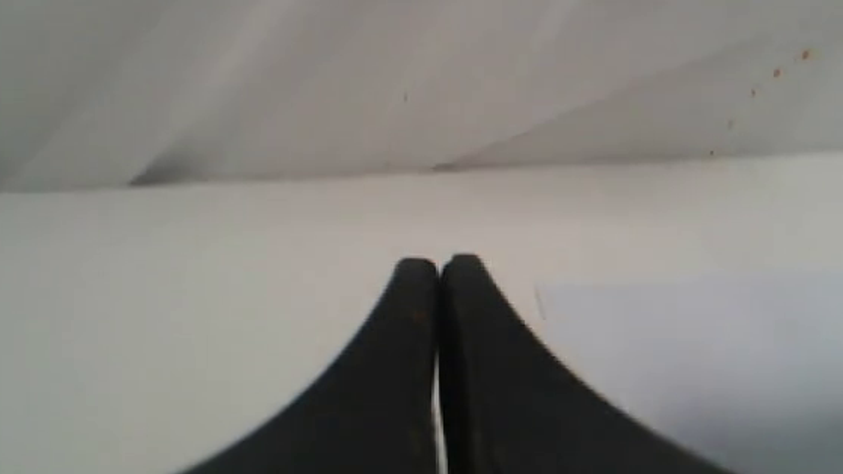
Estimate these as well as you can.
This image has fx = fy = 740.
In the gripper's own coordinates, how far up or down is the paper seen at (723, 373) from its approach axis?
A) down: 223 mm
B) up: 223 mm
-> A
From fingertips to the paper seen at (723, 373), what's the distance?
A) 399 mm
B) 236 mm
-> A
